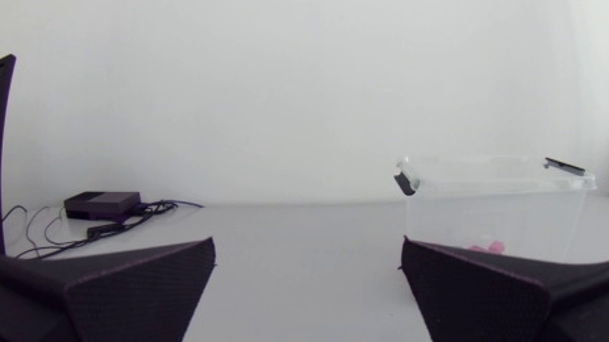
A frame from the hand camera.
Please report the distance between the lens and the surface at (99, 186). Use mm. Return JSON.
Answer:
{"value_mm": 829}
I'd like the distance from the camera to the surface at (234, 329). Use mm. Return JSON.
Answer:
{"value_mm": 323}
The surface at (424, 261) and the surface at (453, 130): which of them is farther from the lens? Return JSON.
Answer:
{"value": "surface at (453, 130)"}
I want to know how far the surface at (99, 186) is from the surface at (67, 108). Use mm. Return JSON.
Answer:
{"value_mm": 302}
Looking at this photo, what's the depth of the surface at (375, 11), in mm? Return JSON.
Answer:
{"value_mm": 700}
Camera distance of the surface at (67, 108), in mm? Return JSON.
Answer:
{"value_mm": 777}
